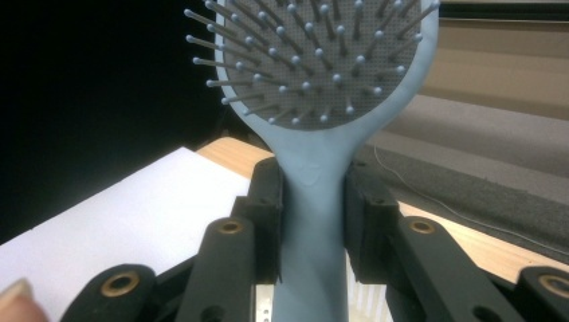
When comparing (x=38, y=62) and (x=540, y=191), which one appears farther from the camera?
(x=540, y=191)

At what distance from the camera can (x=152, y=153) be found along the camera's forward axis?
0.593 m

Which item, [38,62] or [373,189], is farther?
[38,62]

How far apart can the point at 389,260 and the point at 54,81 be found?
1.807 feet

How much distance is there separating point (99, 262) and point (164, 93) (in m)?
0.350

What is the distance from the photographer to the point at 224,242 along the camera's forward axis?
0.216ft

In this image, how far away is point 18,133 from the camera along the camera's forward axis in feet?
1.411

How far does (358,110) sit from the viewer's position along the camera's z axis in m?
0.085

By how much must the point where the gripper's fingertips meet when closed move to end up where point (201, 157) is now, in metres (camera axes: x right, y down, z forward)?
(-0.155, -0.012, 0.409)

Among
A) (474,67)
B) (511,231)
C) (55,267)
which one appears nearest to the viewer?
(55,267)

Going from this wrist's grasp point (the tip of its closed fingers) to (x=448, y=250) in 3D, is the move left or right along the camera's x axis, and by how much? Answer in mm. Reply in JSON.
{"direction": "right", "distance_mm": 26}

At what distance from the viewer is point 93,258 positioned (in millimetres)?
352

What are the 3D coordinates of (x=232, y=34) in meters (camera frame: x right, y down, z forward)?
(-0.015, -0.037, 0.084)

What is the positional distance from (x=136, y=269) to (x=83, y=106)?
53.0 centimetres

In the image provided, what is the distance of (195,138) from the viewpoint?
2.189 ft

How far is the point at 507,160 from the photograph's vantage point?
153.8 centimetres

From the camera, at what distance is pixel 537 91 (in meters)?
1.224

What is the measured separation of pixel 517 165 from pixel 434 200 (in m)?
0.561

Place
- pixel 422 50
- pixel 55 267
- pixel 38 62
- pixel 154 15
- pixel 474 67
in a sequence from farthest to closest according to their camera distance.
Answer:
pixel 474 67, pixel 154 15, pixel 38 62, pixel 55 267, pixel 422 50

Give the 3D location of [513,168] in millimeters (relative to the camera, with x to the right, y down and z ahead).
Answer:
(1173, 39, 1480)

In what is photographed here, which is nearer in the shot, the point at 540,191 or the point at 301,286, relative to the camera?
the point at 301,286

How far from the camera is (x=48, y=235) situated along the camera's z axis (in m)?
0.391

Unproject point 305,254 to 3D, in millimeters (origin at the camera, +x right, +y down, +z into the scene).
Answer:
(7, 29, 91)

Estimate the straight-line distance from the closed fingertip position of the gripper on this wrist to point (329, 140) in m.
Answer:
0.028

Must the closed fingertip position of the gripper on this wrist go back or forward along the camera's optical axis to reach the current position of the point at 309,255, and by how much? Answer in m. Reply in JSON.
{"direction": "back", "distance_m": 0.022}

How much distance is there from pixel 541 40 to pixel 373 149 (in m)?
0.864
